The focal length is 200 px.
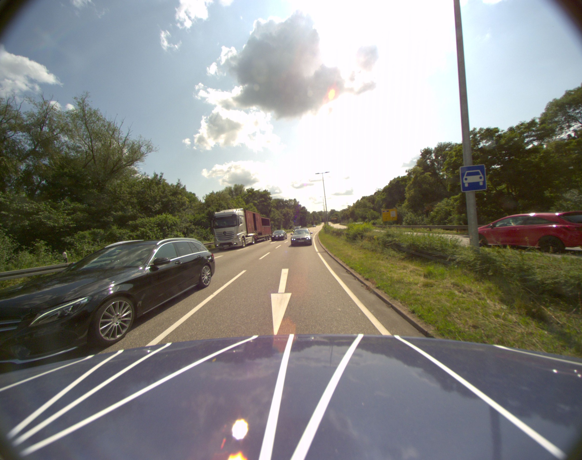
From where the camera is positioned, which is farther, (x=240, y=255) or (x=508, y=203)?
(x=508, y=203)

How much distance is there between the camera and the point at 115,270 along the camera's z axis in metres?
3.94

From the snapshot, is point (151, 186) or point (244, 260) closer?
point (244, 260)

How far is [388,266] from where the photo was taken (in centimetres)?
712

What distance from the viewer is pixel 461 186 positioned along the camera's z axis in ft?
15.7

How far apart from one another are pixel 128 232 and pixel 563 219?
2634cm

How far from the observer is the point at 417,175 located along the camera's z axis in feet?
131

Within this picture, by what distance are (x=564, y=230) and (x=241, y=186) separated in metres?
73.4

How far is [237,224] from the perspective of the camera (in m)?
19.0

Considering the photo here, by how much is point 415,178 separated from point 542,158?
83.8ft

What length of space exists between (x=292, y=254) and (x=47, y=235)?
24171mm

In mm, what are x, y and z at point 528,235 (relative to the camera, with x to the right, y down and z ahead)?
(8910, 126, 7710)

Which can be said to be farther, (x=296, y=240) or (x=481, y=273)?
(x=296, y=240)

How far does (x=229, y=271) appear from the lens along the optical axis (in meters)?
8.81

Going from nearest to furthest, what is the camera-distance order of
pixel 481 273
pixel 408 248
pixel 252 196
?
pixel 481 273
pixel 408 248
pixel 252 196

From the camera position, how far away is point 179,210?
2604cm

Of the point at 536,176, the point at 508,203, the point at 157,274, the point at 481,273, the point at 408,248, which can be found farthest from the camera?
the point at 508,203

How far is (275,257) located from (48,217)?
22.3 m

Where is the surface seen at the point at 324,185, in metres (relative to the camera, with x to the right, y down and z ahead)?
(5.33, -7.74, 34.06)

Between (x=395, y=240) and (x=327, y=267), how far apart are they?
3074 mm

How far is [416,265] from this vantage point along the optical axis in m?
6.55

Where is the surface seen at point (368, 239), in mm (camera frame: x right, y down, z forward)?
(4107, 380, 11043)

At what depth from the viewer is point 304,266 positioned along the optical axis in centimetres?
905
